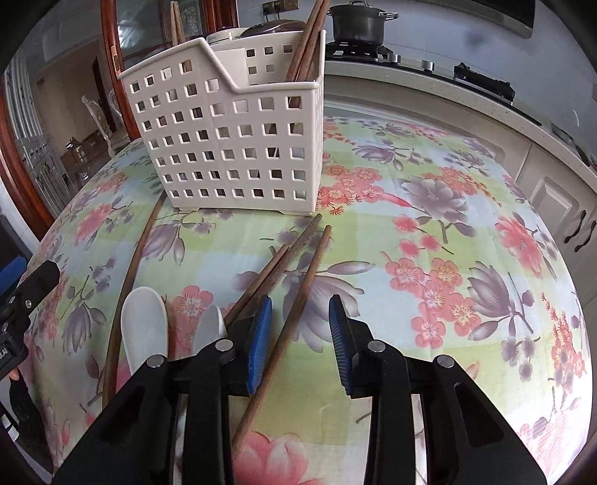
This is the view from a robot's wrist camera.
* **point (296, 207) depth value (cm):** 18.5
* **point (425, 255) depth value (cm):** 16.1
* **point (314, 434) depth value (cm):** 9.0
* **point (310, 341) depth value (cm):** 12.6
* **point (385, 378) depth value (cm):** 6.1
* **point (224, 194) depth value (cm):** 18.8
